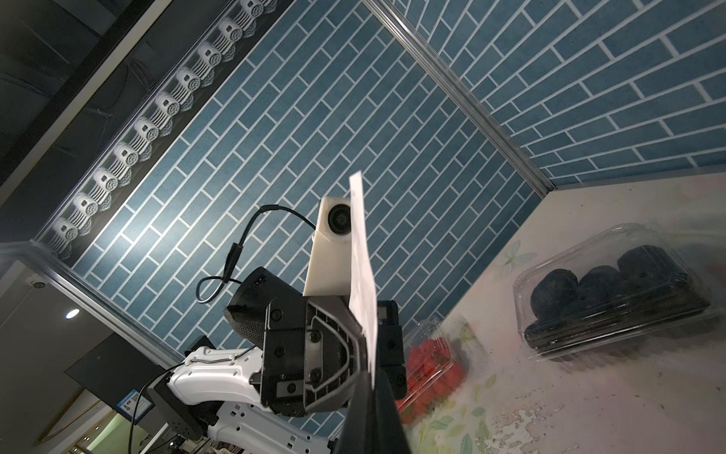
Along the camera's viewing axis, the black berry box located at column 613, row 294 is 32.0 centimetres out.
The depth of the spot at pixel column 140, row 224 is 65.5 centimetres.
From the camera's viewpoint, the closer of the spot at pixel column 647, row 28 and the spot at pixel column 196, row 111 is the spot at pixel column 647, row 28.
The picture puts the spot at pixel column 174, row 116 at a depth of 64.5 centimetres.
